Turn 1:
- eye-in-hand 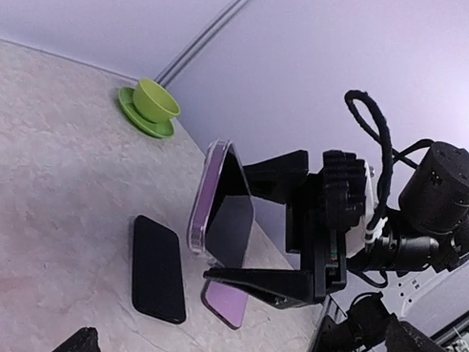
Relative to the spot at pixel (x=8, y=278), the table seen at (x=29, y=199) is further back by 8 cm.
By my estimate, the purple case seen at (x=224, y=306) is 44 cm from the camera.
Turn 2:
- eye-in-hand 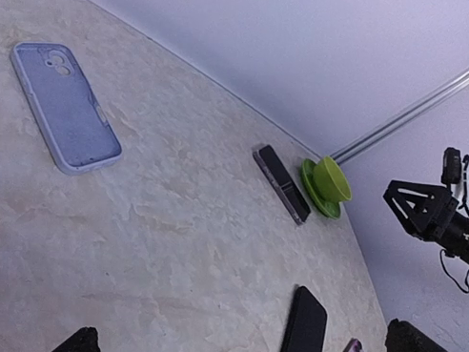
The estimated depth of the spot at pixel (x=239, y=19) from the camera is 54 cm.
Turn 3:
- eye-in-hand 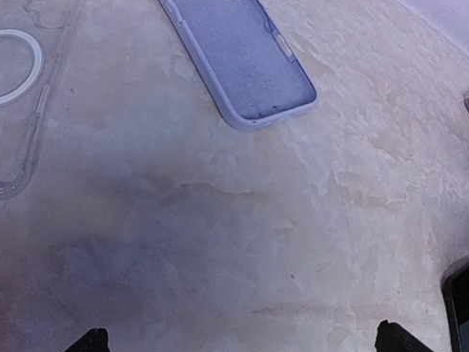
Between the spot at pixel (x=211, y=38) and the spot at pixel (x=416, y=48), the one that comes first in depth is the spot at pixel (x=211, y=38).
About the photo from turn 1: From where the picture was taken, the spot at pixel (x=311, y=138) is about 80 cm away.
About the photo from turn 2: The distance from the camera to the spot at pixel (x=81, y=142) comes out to 29 cm.
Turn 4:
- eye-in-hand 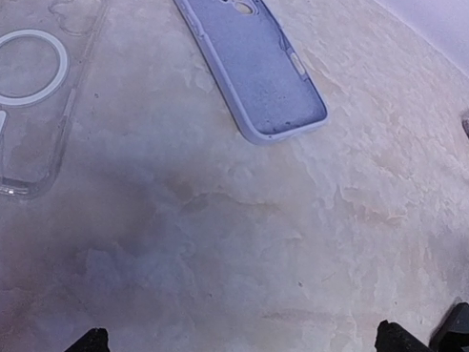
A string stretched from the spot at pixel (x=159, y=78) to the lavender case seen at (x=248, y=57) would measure 7 cm.
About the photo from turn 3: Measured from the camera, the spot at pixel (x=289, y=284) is 18 cm away.
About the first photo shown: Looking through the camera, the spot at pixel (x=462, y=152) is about 24 cm away.
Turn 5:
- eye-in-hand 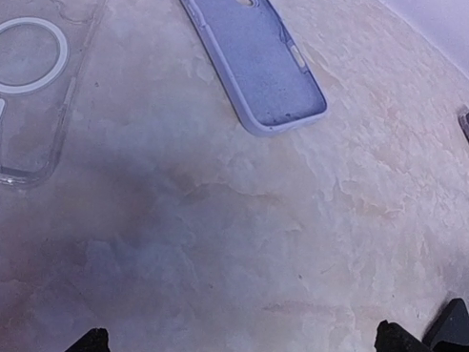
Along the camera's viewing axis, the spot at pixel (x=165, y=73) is 19 cm out.
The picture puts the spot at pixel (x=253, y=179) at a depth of 20 cm.
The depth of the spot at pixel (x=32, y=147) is 14 cm.
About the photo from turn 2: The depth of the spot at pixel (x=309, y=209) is 61 cm.
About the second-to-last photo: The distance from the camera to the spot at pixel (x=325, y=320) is 19 cm.
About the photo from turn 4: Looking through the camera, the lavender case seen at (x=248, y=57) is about 23 cm away.
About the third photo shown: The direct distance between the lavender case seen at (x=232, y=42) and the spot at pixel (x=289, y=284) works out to 16 cm.
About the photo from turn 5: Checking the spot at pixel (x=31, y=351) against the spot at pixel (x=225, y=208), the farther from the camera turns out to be the spot at pixel (x=225, y=208).
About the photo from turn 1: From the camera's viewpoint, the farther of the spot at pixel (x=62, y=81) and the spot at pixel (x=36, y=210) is the spot at pixel (x=62, y=81).
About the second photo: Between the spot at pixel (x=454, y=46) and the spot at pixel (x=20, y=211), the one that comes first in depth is the spot at pixel (x=20, y=211).
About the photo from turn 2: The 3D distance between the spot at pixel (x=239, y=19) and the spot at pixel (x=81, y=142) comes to 38 cm.
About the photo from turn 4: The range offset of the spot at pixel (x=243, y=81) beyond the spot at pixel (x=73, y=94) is 5 cm.
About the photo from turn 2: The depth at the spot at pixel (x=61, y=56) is 32 cm.
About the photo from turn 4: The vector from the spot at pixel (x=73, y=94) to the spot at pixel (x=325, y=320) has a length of 20 cm.
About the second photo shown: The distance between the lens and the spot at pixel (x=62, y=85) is 30 cm.
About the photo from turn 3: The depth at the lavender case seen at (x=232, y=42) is 22 cm.
